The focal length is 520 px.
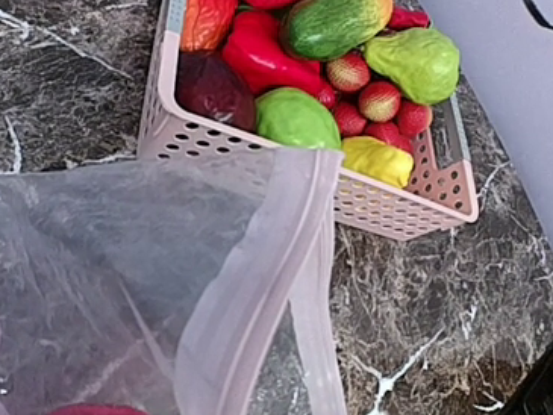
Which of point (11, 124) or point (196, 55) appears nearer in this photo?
point (11, 124)

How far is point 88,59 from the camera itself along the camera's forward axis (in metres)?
0.372

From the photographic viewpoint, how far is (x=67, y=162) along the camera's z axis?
33.2 centimetres

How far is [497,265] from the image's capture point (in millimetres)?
578

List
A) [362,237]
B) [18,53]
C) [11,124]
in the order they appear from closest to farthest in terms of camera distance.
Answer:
1. [11,124]
2. [18,53]
3. [362,237]

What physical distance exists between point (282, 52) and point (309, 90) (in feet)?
0.139

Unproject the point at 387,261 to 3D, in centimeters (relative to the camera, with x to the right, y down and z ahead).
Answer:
(10.2, 4.8, 47.0)

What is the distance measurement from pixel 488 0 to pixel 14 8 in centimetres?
66.4

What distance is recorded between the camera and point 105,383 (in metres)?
0.248

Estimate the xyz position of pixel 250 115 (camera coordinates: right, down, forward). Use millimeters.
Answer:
(-17, -63, 356)

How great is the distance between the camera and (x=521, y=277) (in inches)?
23.75

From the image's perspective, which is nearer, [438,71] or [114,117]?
[114,117]

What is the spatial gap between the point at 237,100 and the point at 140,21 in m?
0.144

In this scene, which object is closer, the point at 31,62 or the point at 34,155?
the point at 34,155

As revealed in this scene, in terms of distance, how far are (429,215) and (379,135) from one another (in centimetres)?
8.5

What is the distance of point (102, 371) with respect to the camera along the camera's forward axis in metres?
0.252

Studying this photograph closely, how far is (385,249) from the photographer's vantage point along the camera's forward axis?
0.474 metres

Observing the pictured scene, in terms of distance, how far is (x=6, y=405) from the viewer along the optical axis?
0.232 meters

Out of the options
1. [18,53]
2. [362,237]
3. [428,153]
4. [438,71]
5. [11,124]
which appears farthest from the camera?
[428,153]

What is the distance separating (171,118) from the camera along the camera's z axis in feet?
0.989

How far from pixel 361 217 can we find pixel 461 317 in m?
0.173

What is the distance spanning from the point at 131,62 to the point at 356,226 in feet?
0.770

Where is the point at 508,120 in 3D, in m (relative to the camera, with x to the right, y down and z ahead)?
(0.361, -0.136, 0.749)
